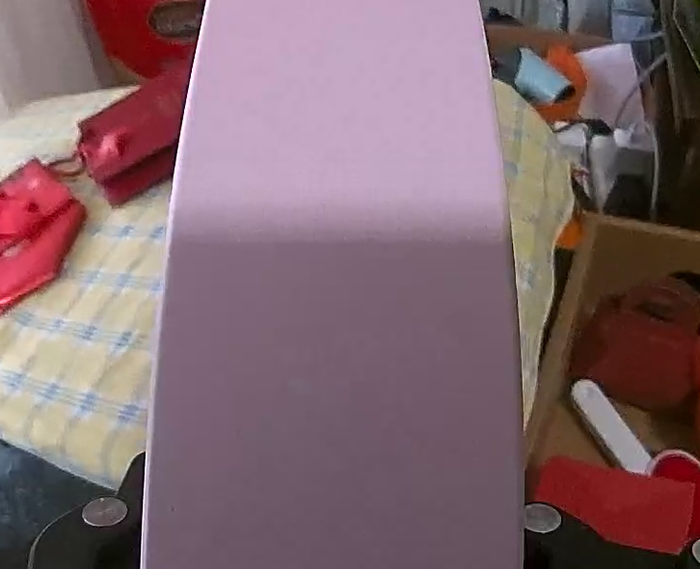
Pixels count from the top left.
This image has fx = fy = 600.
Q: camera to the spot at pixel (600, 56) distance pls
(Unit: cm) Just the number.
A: 76.4
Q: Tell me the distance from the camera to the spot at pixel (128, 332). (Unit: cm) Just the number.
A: 33.8
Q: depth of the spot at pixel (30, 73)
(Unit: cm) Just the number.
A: 67.0
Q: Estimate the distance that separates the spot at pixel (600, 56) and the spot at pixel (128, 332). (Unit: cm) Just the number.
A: 74.9
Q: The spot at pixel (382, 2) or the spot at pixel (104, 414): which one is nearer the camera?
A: spot at pixel (382, 2)
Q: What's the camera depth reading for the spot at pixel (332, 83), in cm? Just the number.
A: 6.8
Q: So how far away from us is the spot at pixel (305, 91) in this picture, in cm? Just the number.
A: 6.7
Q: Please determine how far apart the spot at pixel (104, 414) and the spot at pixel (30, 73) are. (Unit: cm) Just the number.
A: 59.0
